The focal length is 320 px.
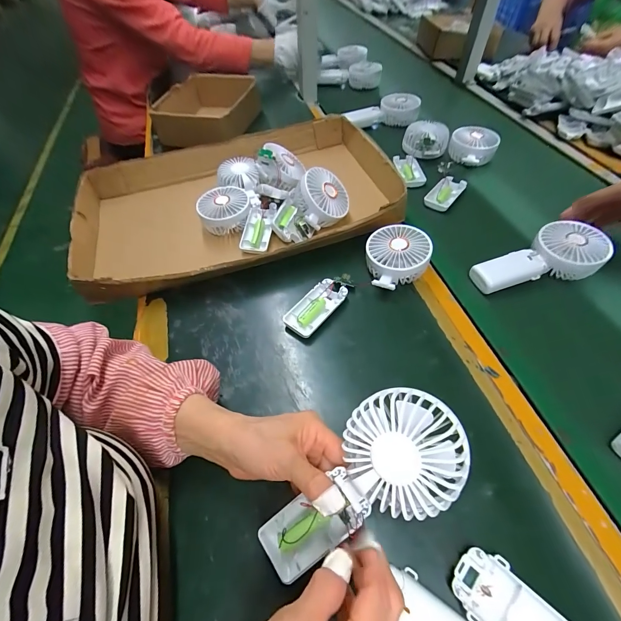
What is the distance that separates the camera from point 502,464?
12.26 inches

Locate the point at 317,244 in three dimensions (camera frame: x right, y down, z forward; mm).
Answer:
(11, -100, 493)

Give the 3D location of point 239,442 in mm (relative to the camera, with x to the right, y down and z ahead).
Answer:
(-55, 104, 242)

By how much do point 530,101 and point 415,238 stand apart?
23.87 inches

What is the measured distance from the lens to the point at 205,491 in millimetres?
303

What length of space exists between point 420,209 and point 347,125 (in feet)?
0.749

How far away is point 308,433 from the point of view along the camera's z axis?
0.253 meters

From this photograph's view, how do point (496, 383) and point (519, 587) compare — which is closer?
point (519, 587)

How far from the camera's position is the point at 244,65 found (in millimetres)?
830

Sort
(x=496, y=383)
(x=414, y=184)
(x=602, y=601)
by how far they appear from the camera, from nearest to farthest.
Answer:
(x=602, y=601) < (x=496, y=383) < (x=414, y=184)

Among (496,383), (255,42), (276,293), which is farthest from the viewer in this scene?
(255,42)

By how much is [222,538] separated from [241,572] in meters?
0.032

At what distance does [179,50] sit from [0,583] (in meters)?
1.141

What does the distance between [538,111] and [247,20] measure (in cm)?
121.2

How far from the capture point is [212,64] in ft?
2.872

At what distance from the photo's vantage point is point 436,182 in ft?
2.003

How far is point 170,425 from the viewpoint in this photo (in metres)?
0.269

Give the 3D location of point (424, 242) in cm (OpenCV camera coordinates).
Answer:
(15.6, -9.2, 44.2)

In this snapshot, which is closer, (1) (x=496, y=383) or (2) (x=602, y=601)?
(2) (x=602, y=601)

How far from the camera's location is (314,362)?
1.282 ft

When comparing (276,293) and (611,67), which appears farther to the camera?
(611,67)

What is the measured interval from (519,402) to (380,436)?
22.4 cm

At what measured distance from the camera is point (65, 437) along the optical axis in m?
0.204
